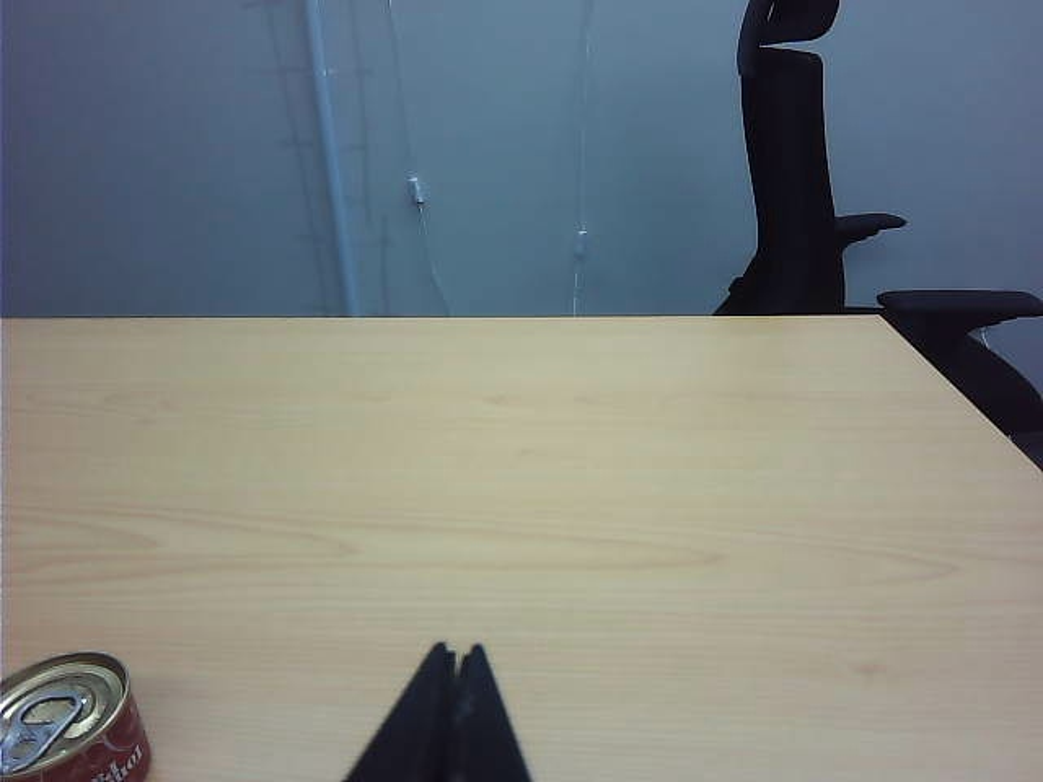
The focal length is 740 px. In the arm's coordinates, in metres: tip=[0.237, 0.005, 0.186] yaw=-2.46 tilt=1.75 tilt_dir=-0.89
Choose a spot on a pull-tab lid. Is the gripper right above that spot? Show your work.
Pull-tab lid: pixel (66, 717)
Where the gripper would land: below the picture
Gap right in the picture ≈ -0.158 m
Gap up in the picture ≈ 0.121 m
Picture right, in the arm's axes = (cos(yaw), sin(yaw)) = (cos(-2.46), sin(-2.46)) = (-0.777, -0.630)
Picture up, in the arm's axes = (-sin(yaw), cos(yaw)) = (0.630, -0.777)
Move = gap right × picture right + gap up × picture up = -0.158 × (-0.777, -0.630) + 0.121 × (0.630, -0.777) = (0.199, 0.006) m
New position = tip + move = (0.237, 0.005) + (0.199, 0.006) = (0.436, 0.011) m
Length of the move = √(0.199² + 0.006²) = 0.199 m
Lined up (within 0.02 m)? 0.199 ≥ 0.02, so no
